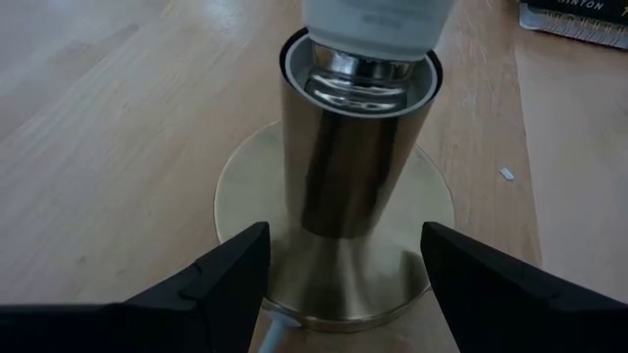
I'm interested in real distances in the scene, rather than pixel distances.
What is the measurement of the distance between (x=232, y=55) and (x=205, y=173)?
3.80 inches

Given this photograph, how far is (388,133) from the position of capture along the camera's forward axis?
8.5 cm

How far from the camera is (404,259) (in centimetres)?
12.4

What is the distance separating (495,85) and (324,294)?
0.578 feet

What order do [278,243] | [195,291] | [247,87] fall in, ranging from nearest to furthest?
1. [195,291]
2. [278,243]
3. [247,87]

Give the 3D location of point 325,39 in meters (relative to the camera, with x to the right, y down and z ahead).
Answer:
(0.002, -0.035, 0.079)

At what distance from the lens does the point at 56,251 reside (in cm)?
12.8

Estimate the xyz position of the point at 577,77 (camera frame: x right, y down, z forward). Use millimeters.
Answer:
(177, -69, 213)

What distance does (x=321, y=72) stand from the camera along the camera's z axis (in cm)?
8.5

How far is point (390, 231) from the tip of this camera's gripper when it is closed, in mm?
29

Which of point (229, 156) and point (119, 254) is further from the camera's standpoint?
point (229, 156)

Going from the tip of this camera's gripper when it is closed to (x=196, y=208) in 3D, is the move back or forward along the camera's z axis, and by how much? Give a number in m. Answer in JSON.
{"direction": "forward", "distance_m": 0.034}

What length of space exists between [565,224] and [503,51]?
0.458 ft

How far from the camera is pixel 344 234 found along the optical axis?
0.121 meters

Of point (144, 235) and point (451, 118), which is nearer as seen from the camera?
point (144, 235)

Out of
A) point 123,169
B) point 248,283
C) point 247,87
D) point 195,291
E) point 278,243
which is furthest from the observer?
point 247,87

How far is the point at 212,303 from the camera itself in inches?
2.39

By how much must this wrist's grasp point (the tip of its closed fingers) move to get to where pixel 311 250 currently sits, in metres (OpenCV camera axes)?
(-0.012, 0.008, 0.012)

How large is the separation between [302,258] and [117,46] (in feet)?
0.642

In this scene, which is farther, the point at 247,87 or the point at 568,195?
the point at 247,87

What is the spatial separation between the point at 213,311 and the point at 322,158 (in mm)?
52

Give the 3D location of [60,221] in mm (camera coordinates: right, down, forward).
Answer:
(-111, 18, 136)

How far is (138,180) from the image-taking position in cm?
15.0

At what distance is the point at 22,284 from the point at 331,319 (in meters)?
0.118

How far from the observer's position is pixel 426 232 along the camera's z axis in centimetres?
10.2

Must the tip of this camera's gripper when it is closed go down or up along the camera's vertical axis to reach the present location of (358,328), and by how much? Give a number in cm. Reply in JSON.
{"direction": "down", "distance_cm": 3.5}

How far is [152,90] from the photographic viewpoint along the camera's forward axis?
0.186 metres
